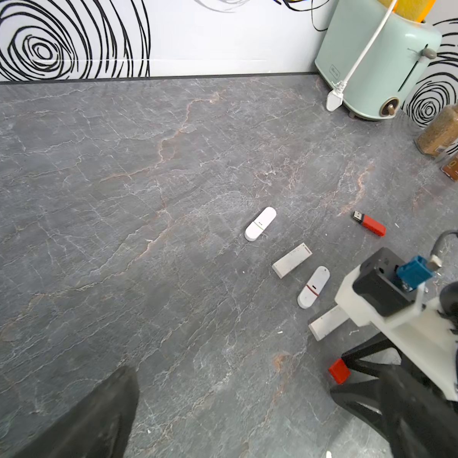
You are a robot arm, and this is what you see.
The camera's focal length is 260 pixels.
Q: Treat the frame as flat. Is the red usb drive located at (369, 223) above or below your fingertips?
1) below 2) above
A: 2
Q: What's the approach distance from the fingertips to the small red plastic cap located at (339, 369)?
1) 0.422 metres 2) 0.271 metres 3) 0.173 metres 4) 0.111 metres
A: 4
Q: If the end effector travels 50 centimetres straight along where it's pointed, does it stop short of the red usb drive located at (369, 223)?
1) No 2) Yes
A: 1
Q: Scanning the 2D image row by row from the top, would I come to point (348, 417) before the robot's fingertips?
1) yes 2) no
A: 2
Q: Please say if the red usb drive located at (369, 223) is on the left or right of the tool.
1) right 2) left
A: 1
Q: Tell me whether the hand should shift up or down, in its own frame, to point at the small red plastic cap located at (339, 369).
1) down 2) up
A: 1
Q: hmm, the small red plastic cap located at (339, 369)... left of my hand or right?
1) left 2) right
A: 2
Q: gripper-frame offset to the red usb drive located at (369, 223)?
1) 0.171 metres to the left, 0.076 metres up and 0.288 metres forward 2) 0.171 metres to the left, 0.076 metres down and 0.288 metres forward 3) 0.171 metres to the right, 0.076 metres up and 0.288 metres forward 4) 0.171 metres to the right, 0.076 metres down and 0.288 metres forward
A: 4
